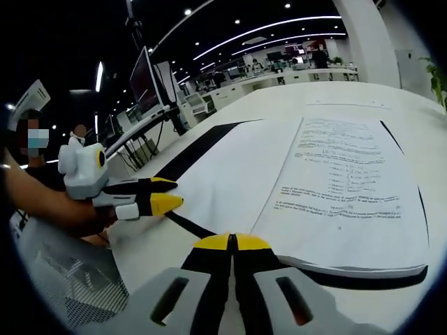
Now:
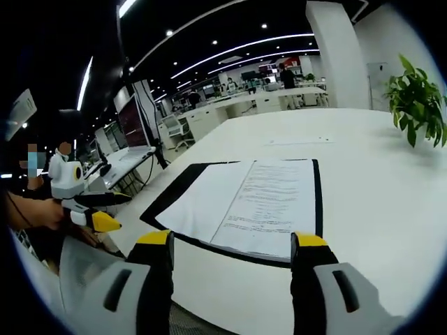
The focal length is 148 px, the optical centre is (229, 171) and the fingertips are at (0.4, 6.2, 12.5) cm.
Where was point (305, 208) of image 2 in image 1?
[404, 175]
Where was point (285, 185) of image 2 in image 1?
[361, 144]
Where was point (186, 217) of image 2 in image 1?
[201, 190]
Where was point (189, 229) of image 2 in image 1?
[203, 212]
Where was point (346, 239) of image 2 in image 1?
out of view
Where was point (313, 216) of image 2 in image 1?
[415, 189]
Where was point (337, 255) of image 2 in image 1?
out of view
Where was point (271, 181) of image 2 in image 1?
[339, 137]
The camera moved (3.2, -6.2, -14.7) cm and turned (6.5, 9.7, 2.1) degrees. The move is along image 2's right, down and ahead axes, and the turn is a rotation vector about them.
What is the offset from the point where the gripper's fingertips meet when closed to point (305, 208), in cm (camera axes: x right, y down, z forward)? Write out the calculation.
Match in image 1: (404, 175)
Lens distortion: too large to triangulate
Estimated depth ≈ 25.3 cm
Right of the camera ≈ 14.8 cm
Down from the camera ≈ 7.2 cm
Offset = (right, down, depth) - fingertips = (14.8, 7.2, 25.3) - (0.4, 6.2, 12.5) = (14.4, 1.0, 12.8) cm
Between the fingers? no
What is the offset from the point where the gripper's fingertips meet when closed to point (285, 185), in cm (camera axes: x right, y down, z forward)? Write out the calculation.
Match in image 1: (361, 144)
Lens distortion: too large to triangulate
Estimated depth ≈ 32.8 cm
Right of the camera ≈ 13.2 cm
Down from the camera ≈ 3.5 cm
Offset = (right, down, depth) - fingertips = (13.2, 3.5, 32.8) - (0.4, 6.2, 12.5) = (12.8, -2.7, 20.3) cm
Between the fingers? no
